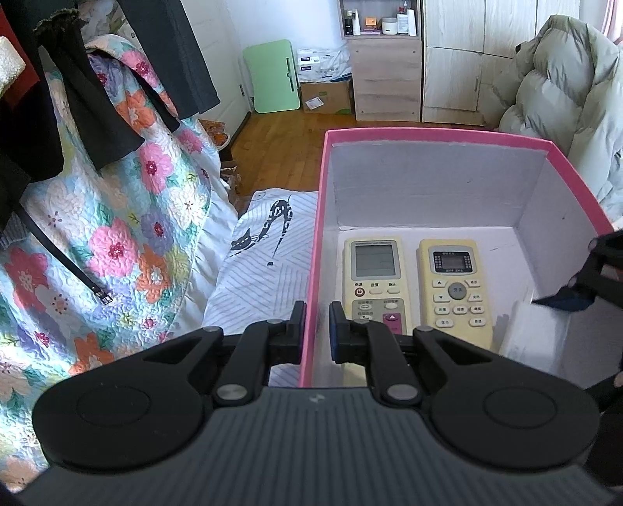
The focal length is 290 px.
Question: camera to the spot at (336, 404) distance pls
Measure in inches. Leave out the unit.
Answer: 2.3

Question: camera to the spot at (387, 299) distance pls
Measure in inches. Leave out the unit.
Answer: 8.5

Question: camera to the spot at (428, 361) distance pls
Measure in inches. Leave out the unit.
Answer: 2.9

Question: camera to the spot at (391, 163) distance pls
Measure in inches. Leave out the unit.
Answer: 8.9

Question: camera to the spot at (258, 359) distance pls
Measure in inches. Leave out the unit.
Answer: 2.9

